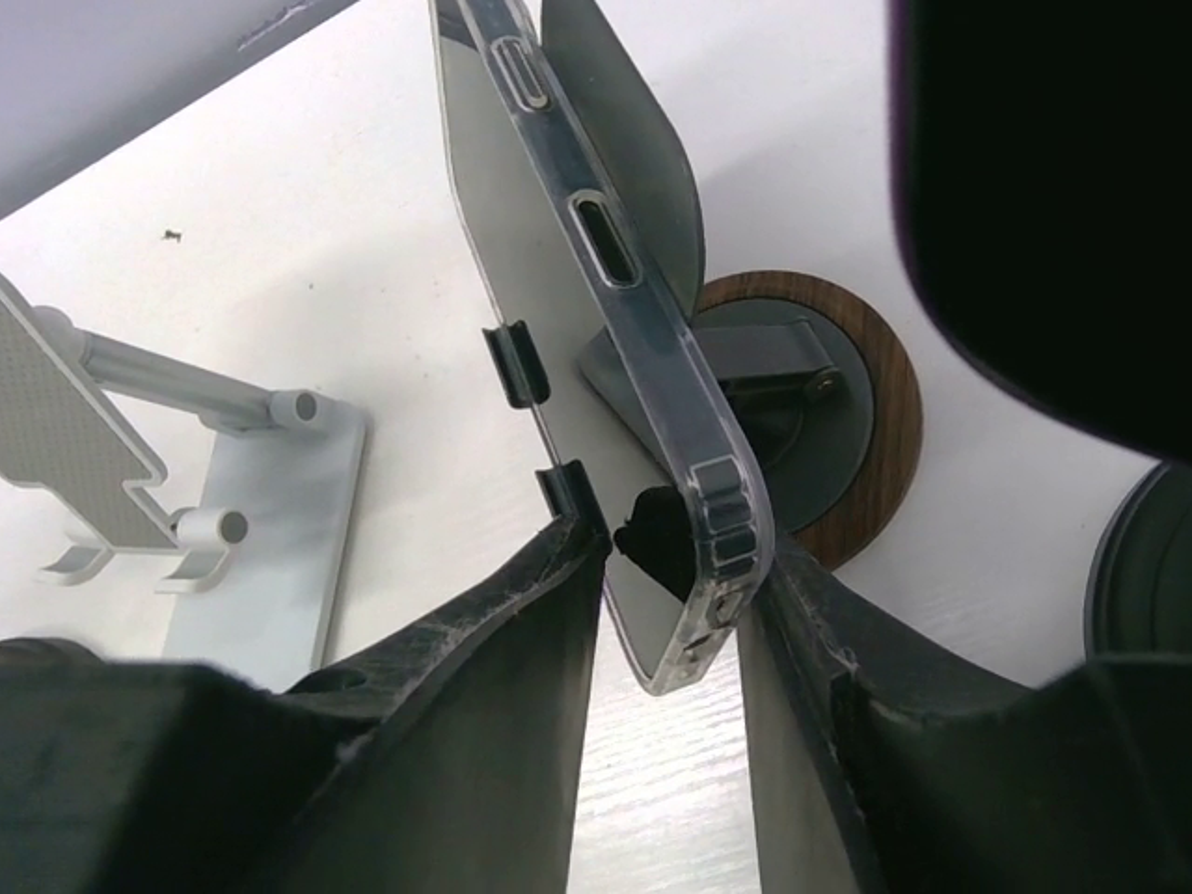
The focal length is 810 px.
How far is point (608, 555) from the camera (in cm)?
14.8
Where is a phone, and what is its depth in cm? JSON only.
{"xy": [583, 280], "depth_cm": 11.8}
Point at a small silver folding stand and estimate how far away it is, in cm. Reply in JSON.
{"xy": [2, 367], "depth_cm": 19.1}
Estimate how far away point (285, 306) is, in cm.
31.2
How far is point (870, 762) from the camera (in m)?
0.062
